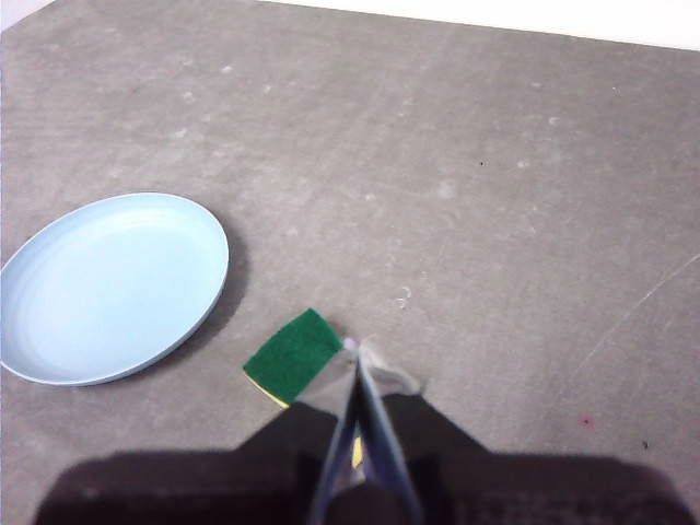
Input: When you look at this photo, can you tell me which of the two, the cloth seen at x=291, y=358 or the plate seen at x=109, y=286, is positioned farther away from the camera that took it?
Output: plate
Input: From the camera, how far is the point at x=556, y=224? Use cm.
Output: 45.6
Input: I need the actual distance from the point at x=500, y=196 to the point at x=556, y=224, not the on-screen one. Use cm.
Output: 6.0
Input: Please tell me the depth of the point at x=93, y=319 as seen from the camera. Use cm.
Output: 42.0
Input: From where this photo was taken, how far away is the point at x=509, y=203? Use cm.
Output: 47.7
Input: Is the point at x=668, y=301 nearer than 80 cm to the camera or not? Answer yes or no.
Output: Yes
